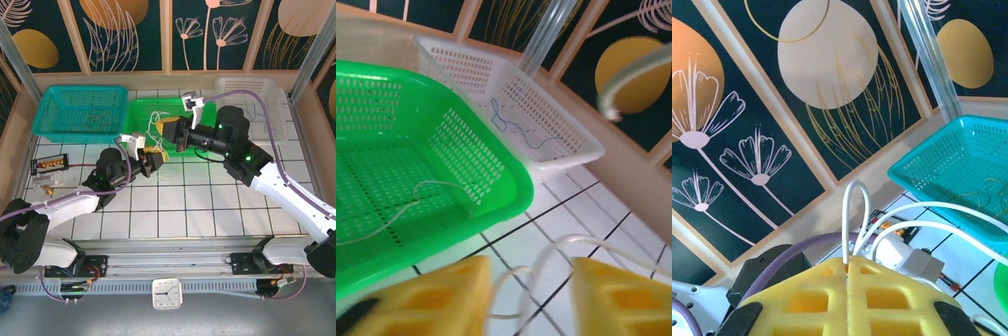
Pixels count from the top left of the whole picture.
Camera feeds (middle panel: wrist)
(1) What's the distance from my viewpoint to the white perforated plastic basket located at (572, 137) in centimeters?
Solution: about 56.6 centimeters
(2) For the log: distance between the surface at (564, 209) and the white perforated plastic basket located at (572, 137) in centimeters?
Solution: about 15.6 centimeters
(3) camera distance: the surface at (493, 151) less than the surface at (504, 30)? (Y/N)
Solution: Y
(4) Can you see whether the surface at (564, 209) or the surface at (470, 110) is farther from the camera?
Solution: the surface at (564, 209)
(5) Tell me the distance from the camera to the surface at (489, 166). (Unit: centimeters)
Solution: about 37.3 centimeters
(6) Measure how far the surface at (504, 30) and the surface at (489, 166) are from each other. (Unit: centimeters)
Solution: about 44.4 centimeters
